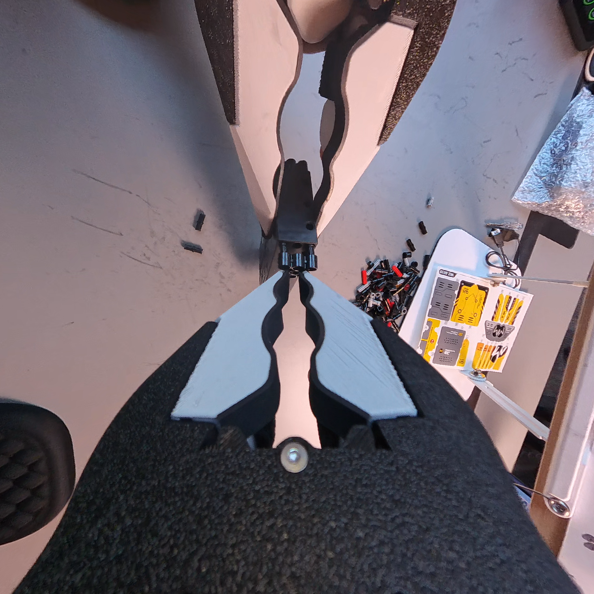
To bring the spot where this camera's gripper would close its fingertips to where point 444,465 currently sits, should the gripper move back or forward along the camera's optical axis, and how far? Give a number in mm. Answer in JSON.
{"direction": "back", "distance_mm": 99}

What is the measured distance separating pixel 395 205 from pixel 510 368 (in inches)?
13.23

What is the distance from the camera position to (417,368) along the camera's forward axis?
7.6cm

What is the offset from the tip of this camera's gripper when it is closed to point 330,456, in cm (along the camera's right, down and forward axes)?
(0.7, 4.8, -10.1)

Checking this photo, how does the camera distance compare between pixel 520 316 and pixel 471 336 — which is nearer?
pixel 471 336

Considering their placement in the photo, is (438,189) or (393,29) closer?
(393,29)

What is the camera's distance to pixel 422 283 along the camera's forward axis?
1.037ft

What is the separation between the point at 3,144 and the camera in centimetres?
18.6

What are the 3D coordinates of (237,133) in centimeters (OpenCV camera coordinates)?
(-2.8, -7.5, 11.5)

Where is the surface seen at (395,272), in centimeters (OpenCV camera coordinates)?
(11.8, -2.9, 29.8)

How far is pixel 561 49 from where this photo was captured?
318 mm

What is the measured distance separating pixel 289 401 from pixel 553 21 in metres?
0.565

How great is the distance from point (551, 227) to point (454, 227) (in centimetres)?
18.2

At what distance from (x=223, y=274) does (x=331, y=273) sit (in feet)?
0.383

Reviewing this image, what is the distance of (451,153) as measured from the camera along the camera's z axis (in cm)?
29.9

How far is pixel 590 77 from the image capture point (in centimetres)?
33.5

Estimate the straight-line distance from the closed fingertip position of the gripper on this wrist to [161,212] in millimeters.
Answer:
154

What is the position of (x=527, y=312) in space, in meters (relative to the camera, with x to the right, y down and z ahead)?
(0.358, 0.024, 0.388)

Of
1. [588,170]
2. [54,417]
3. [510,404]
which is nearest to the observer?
[54,417]

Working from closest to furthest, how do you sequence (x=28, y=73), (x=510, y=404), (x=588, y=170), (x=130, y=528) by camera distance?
(x=130, y=528) → (x=28, y=73) → (x=510, y=404) → (x=588, y=170)

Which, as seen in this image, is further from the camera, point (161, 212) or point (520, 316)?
point (520, 316)

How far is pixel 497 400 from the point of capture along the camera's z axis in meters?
0.291

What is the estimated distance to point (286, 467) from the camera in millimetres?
51

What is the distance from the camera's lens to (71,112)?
19.4 centimetres

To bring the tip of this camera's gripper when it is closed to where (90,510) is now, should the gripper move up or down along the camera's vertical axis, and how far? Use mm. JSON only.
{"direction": "down", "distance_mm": 55}

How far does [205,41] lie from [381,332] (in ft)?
0.413

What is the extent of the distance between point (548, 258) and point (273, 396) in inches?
19.82
